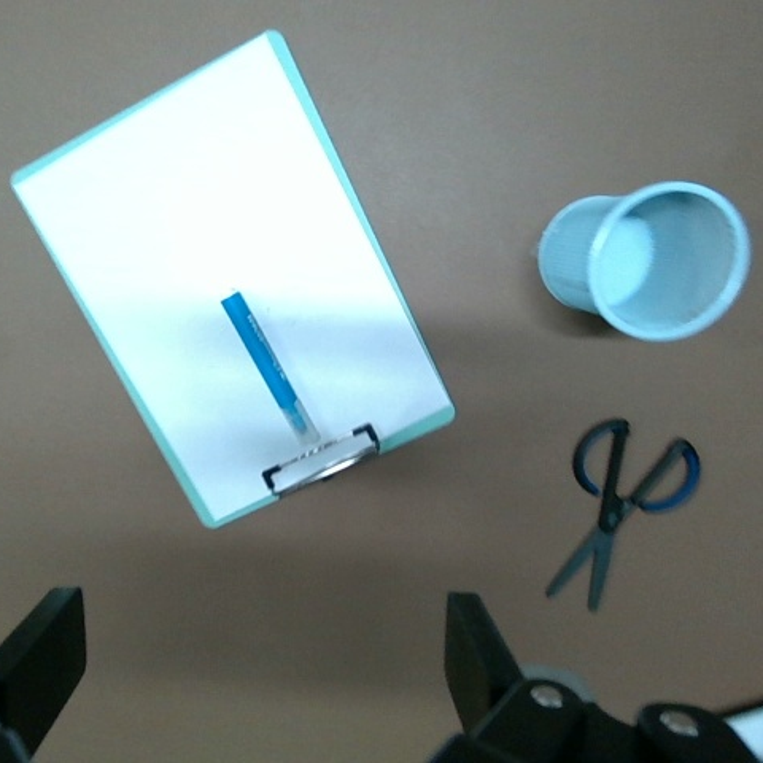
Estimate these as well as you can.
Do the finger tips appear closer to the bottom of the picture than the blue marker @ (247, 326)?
Yep.
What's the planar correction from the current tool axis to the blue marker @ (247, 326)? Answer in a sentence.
The sideways and vertical offset from the gripper's axis to the blue marker @ (247, 326) is 34 mm left and 68 mm up.
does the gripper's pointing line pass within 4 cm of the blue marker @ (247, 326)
nope
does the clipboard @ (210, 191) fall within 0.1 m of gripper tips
nope
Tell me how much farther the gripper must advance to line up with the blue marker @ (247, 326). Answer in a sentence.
To be level with the blue marker @ (247, 326), the gripper must still advance 297 mm.
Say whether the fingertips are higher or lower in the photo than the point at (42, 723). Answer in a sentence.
In the photo, the fingertips appear higher than the point at (42, 723).
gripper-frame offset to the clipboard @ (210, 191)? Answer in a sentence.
Using the gripper's own axes, the move from the fingertips to the clipboard @ (210, 191) is 60 mm left, 166 mm up and 303 mm forward.
